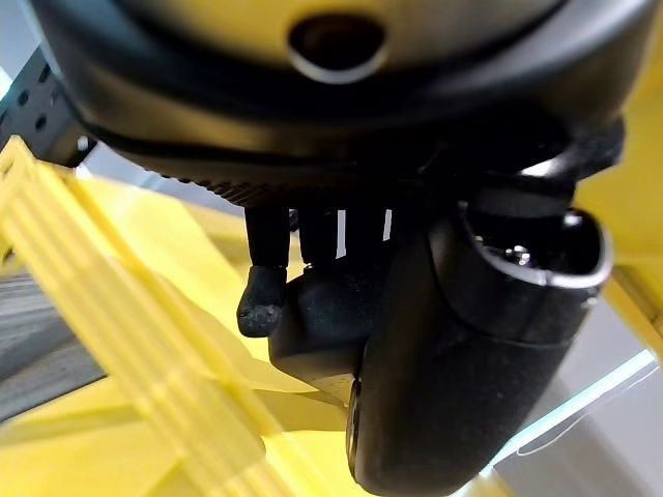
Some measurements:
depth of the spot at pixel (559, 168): 0.053 meters
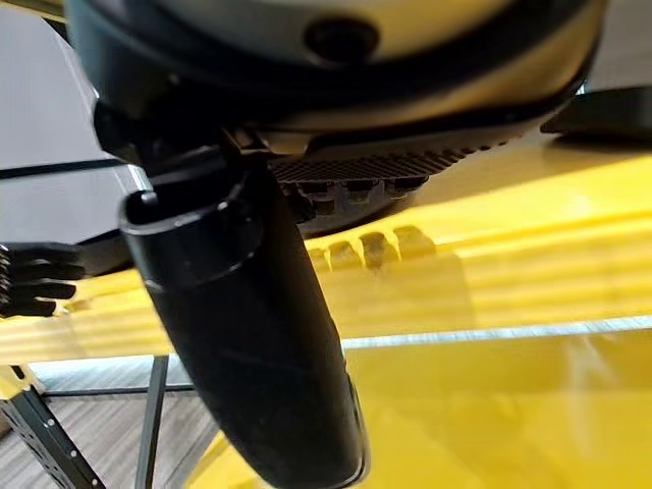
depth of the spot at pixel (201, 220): 0.051 meters
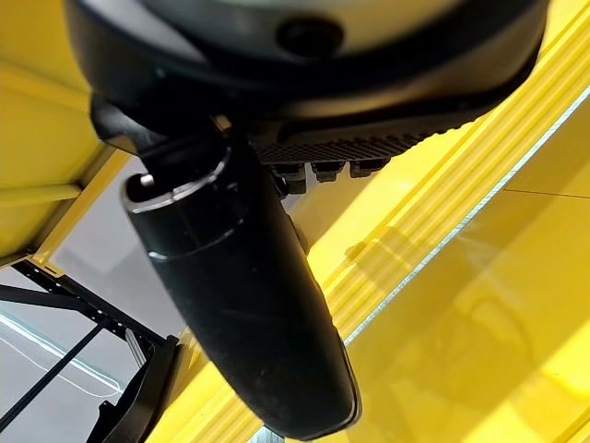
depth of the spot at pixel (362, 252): 0.237 meters
